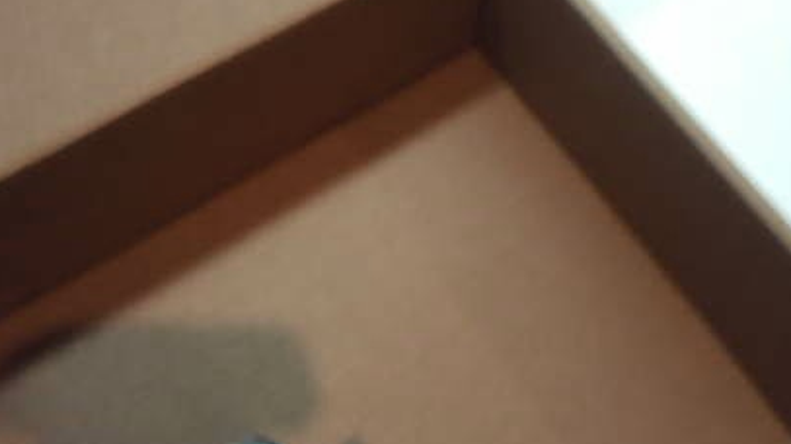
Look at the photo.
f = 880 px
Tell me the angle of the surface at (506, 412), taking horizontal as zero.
1 degree
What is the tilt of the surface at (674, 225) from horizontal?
88 degrees
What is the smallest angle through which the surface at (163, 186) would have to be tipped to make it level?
81 degrees
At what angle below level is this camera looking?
70 degrees
